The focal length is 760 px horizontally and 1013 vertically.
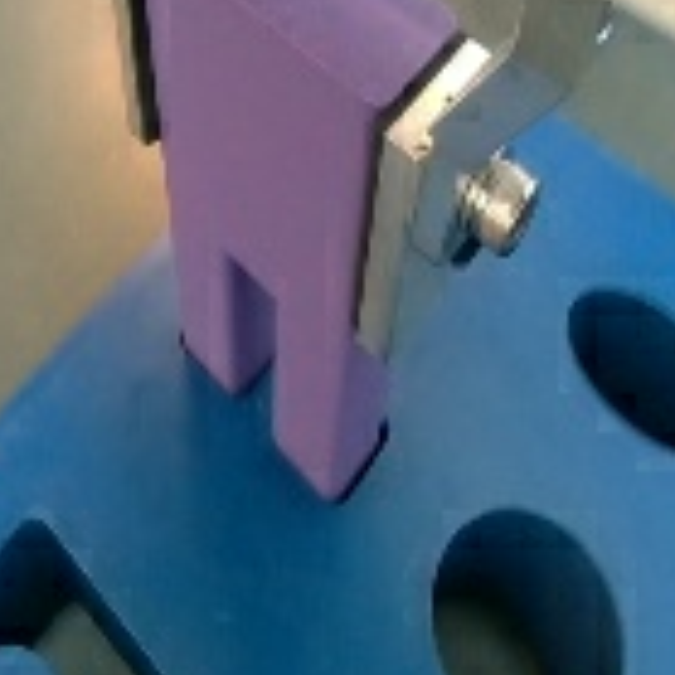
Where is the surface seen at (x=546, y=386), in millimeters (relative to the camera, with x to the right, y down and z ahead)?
(53, 9, 204)

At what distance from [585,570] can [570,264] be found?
0.065 meters

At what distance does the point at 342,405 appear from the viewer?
156mm

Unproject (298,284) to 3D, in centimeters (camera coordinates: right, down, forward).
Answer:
(-0.8, -0.7, 14.3)

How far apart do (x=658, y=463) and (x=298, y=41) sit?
0.436 ft

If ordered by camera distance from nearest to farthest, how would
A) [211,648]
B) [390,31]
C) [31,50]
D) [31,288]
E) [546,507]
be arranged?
1. [390,31]
2. [211,648]
3. [546,507]
4. [31,288]
5. [31,50]

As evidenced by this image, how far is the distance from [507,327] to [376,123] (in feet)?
0.362

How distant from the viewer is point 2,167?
0.279 metres

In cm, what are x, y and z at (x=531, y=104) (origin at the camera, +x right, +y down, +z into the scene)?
(2.6, -2.4, 10.7)

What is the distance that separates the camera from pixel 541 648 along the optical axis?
21.8 centimetres

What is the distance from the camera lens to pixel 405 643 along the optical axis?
0.172 m

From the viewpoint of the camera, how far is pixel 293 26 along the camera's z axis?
0.370 ft

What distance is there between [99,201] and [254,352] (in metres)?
0.119

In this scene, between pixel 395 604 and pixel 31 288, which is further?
pixel 31 288

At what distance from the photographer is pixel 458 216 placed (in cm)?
11.8

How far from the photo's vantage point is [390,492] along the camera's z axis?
0.187 metres

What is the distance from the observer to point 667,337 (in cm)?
22.1

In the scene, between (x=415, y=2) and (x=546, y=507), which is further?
(x=546, y=507)

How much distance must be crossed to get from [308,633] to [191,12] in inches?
4.07

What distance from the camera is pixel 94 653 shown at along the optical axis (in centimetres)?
21.0

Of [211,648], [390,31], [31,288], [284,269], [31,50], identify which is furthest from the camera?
[31,50]

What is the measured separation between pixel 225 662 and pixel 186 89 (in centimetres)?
9.3

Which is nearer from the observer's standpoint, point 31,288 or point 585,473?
point 585,473
